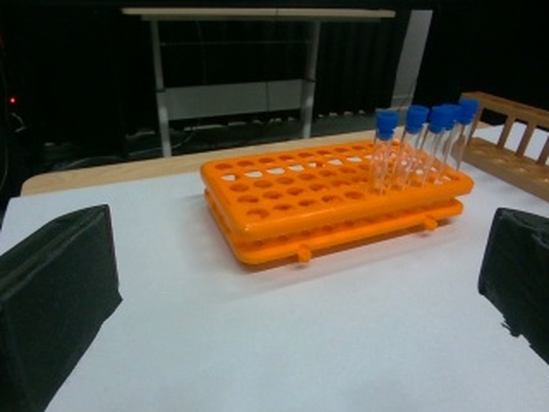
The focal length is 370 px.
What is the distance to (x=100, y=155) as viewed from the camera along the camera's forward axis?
1.861 m

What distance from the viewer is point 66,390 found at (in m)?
0.210

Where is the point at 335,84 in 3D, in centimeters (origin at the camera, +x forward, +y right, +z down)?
(251.0, 40.7, -81.1)

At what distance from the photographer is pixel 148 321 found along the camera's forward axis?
0.840ft

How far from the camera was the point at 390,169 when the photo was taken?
0.341 metres

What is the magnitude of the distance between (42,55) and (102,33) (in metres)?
0.453

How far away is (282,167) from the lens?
1.212 ft

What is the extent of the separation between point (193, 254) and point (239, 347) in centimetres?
10.6

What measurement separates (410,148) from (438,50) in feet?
4.487

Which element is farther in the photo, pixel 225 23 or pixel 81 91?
pixel 225 23

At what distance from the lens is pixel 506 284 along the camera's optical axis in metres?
0.080

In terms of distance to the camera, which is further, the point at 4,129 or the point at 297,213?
the point at 4,129

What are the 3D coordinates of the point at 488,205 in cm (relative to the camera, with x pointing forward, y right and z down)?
(42.4, 24.0, -0.1)

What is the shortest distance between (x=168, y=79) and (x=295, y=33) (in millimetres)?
789

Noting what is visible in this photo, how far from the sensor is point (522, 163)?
491 mm

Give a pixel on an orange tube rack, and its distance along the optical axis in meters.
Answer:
(302, 193), 0.328 meters

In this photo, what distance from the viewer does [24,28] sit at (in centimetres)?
162.4

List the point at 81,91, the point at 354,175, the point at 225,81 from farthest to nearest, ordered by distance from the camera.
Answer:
the point at 225,81 → the point at 81,91 → the point at 354,175
